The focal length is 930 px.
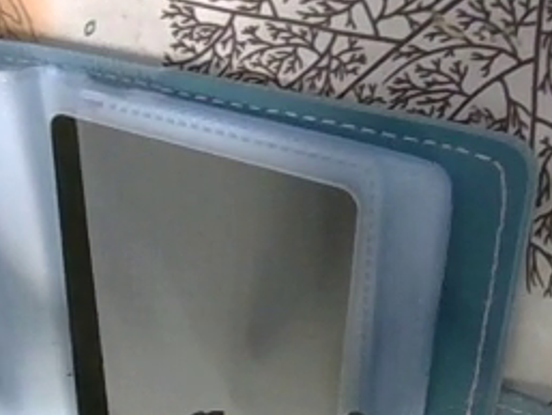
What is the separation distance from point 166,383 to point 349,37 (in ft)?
0.230

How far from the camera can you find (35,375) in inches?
7.28

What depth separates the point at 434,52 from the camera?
0.415ft

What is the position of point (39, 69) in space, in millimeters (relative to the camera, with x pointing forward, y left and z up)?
(155, 39, 22)

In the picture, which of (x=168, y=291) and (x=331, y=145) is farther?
(x=168, y=291)

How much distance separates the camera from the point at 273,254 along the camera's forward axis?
14.1cm

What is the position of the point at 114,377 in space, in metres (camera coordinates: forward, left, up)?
(0.170, 0.030, -0.032)

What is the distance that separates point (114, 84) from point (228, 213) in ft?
0.090

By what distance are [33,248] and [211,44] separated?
0.053 m

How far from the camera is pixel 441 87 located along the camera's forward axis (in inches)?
5.03

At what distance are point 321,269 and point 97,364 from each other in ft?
0.180

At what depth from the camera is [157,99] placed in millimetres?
143

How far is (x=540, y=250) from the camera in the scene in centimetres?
13.0

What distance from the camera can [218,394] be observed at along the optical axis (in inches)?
6.27

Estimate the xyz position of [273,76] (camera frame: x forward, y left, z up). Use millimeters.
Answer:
(141, 0, 19)

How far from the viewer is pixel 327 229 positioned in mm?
135

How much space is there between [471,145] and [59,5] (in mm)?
72

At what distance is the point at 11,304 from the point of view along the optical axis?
0.179 metres

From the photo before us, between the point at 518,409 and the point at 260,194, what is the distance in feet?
0.170
